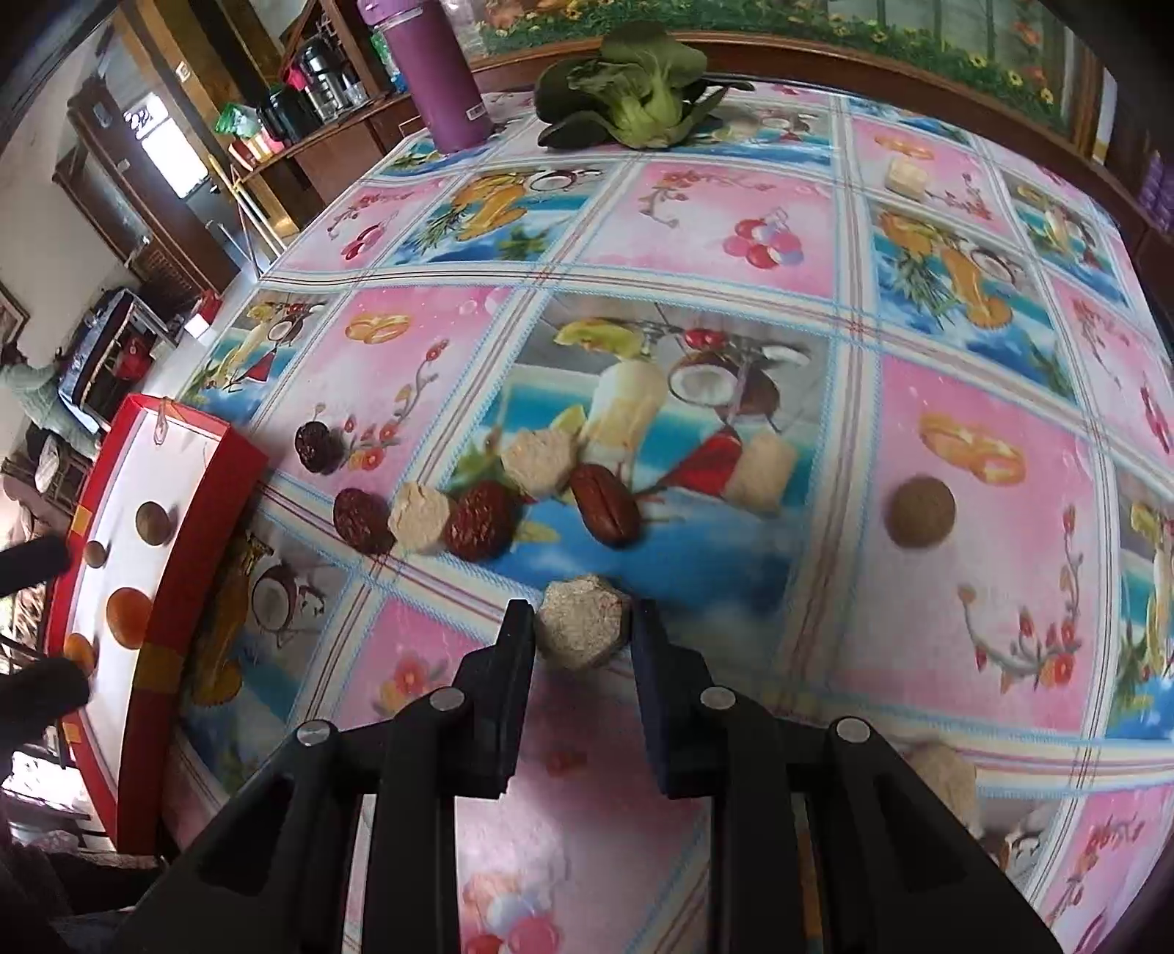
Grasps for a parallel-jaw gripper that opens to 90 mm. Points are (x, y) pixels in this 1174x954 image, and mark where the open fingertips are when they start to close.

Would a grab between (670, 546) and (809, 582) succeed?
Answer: No

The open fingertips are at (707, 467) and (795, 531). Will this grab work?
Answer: Yes

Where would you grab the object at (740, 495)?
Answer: [[705, 458], [813, 514]]

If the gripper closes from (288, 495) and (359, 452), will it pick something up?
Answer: No

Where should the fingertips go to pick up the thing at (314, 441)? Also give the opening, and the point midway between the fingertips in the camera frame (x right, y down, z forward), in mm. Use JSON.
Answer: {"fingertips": [[292, 469], [351, 434]], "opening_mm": 39, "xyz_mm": [-121, -20, 184]}

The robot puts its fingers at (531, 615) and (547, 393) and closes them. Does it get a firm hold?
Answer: Yes

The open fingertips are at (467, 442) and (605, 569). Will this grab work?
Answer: No

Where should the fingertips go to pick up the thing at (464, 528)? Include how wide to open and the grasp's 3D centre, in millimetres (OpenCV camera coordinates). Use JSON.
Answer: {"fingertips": [[508, 606], [544, 407]], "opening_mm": 73, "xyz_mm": [-18, 1, 150]}

